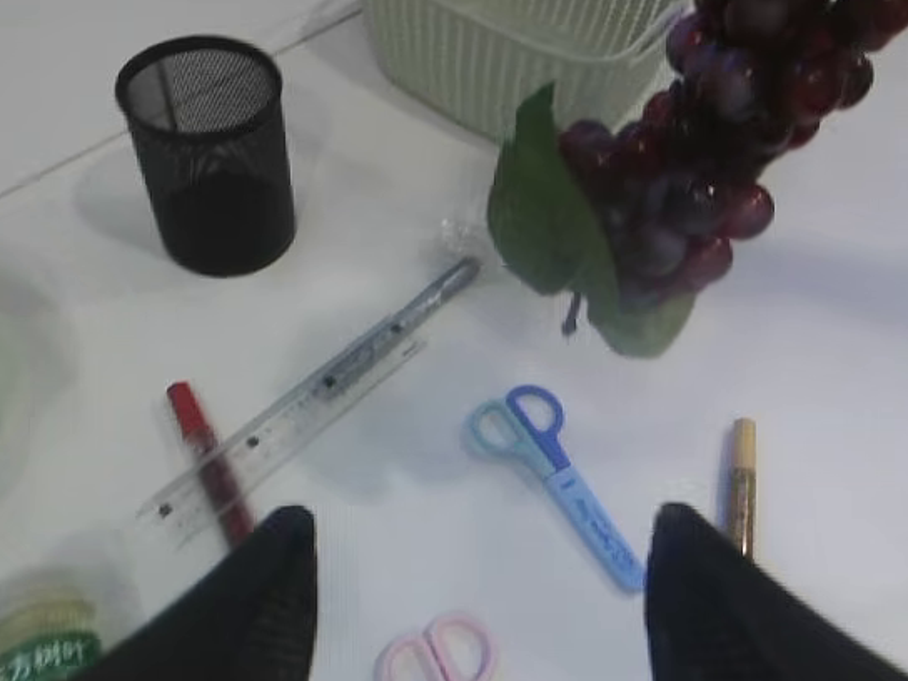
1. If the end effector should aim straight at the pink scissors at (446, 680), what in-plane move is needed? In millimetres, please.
You'd go 13 millimeters to the left and 193 millimeters down.
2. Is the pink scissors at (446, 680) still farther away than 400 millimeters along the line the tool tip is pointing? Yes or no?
No
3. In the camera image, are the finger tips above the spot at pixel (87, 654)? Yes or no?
Yes.
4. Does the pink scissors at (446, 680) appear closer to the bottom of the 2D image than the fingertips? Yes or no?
Yes.
